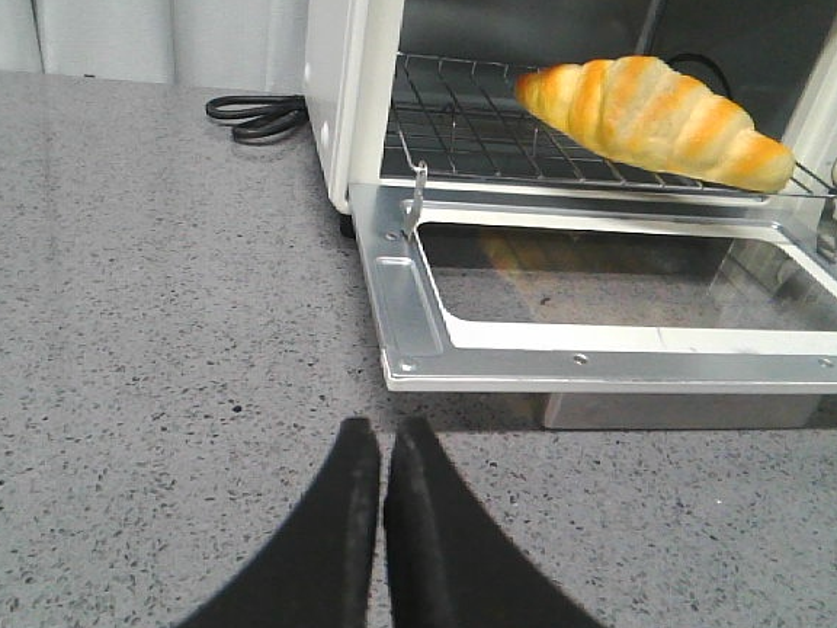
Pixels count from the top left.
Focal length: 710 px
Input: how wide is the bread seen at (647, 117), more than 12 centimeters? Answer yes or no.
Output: no
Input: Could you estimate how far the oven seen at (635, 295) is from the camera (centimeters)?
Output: roughly 41.5 centimeters
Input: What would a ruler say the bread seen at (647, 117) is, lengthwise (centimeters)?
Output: roughly 13.9 centimeters
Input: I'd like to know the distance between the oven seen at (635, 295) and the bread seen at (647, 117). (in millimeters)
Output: roughly 105 millimeters
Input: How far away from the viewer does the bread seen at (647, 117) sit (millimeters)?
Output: roughly 372 millimeters
